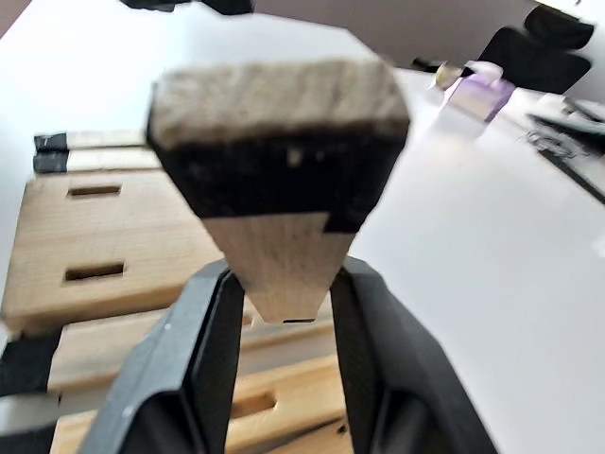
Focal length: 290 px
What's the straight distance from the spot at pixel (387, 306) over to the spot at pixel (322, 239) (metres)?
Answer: About 0.02 m, straight-line.
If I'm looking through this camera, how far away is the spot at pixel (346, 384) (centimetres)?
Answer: Maybe 8 cm.
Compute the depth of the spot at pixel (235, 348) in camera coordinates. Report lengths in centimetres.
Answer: I'd estimate 8 cm.
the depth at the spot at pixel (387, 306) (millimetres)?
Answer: Approximately 66 mm.
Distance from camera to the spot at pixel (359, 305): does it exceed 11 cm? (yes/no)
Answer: no
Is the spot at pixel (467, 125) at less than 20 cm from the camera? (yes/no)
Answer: no
